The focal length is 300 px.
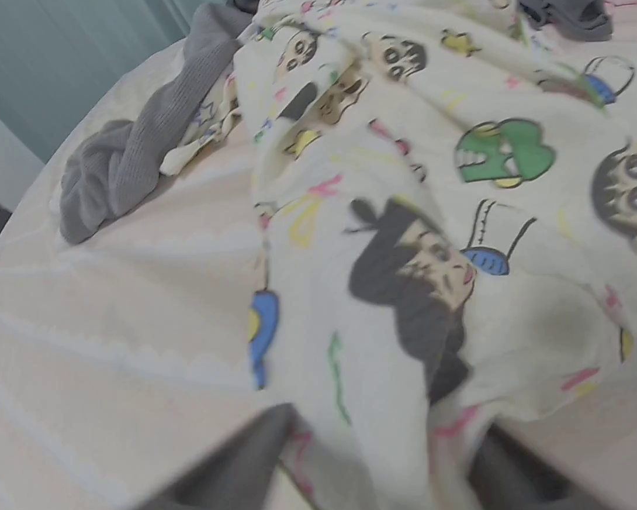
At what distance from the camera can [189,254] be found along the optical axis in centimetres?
18.0

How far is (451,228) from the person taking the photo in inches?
4.74

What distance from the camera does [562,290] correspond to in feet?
0.288

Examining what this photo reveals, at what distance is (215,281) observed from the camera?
16.0 centimetres

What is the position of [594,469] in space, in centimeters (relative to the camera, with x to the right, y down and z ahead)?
(8.0, 6.6, 5.6)

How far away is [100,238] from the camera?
248 mm

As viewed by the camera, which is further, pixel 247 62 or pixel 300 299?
pixel 247 62

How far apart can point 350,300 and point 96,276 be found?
0.240m

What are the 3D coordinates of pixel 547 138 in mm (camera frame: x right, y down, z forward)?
(98, -51, 103)

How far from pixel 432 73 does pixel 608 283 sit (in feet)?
0.417

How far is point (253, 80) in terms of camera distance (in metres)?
0.220

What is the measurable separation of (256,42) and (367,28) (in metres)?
0.123

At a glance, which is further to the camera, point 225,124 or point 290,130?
point 225,124

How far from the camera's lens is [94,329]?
190 mm

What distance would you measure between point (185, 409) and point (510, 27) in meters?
0.283

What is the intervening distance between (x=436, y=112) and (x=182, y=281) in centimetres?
16.9

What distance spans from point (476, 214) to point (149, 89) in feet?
2.331

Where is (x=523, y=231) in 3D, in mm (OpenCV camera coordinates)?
(82, -9, 104)

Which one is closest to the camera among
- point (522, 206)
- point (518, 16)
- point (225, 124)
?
point (522, 206)

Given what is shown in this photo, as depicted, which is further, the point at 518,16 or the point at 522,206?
the point at 518,16

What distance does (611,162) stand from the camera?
86 mm

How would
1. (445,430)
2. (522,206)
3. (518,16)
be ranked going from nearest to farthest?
1. (445,430)
2. (522,206)
3. (518,16)

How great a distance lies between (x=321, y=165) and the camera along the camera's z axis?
11.5cm
